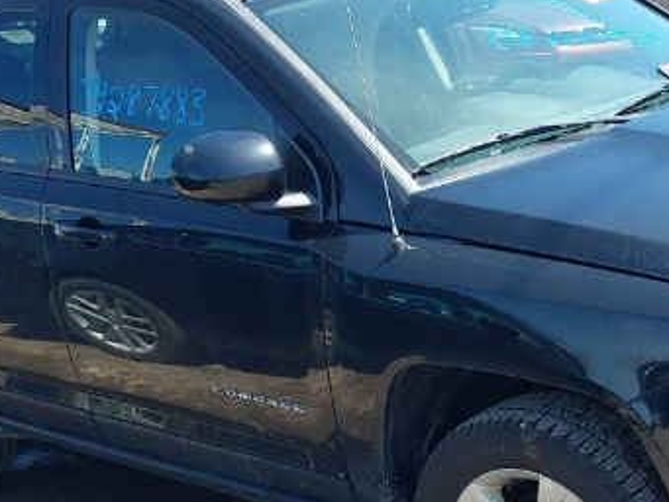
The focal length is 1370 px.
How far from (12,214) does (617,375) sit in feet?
7.84

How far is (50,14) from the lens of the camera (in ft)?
15.0

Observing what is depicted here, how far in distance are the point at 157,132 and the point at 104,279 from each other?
489 millimetres

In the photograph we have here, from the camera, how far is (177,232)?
4009mm

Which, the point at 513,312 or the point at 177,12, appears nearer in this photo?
the point at 513,312

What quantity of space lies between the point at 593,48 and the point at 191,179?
1.43 m

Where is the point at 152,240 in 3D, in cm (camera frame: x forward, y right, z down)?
(409, -53, -3)

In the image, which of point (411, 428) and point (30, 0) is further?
point (30, 0)

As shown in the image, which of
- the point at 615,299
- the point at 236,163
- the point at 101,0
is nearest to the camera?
the point at 615,299

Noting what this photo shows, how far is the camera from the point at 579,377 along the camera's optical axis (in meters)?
3.04

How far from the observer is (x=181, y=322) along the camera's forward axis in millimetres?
4069

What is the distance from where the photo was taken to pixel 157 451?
441cm

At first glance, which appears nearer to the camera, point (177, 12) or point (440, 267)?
point (440, 267)

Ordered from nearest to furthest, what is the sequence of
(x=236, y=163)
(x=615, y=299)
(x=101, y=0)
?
(x=615, y=299) → (x=236, y=163) → (x=101, y=0)

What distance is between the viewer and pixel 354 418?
3.62m

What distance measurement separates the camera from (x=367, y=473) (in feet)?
12.0

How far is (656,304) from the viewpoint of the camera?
2.94 metres

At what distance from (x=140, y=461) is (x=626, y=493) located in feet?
6.51

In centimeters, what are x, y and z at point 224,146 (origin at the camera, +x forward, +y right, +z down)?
(359, -28, -27)

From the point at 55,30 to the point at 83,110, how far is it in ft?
0.99

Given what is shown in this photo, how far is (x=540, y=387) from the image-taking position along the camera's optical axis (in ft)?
10.8

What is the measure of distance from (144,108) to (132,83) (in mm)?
104

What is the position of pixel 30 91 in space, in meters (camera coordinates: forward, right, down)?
(4.66, -0.99, -0.52)
